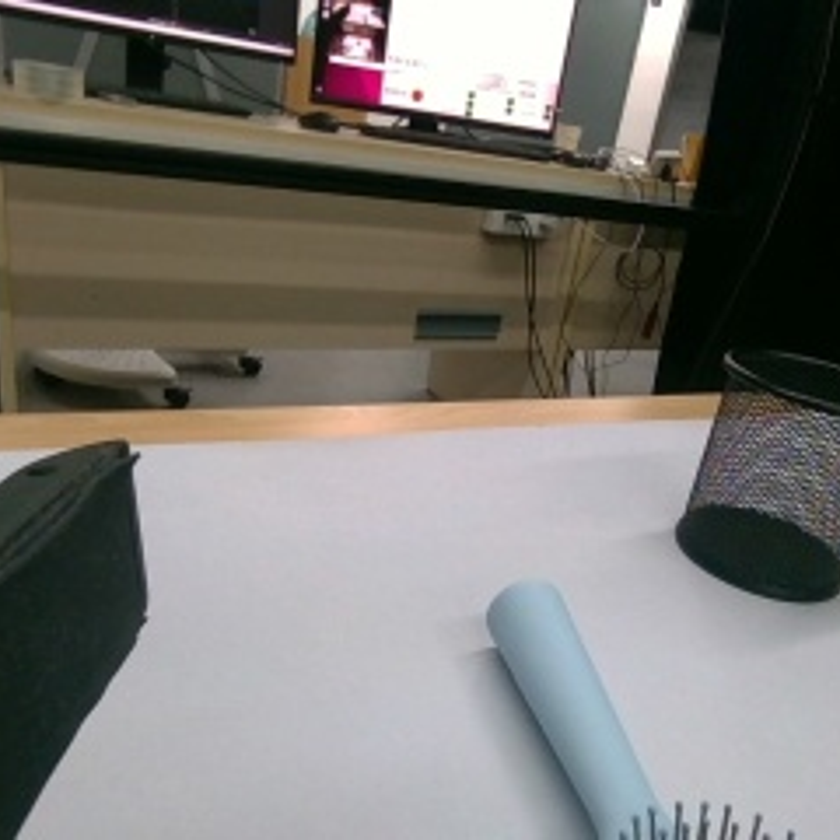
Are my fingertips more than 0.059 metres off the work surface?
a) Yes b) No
a
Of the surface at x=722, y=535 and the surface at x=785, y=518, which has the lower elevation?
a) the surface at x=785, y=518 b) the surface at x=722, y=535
b
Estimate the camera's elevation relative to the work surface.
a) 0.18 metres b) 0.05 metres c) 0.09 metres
a
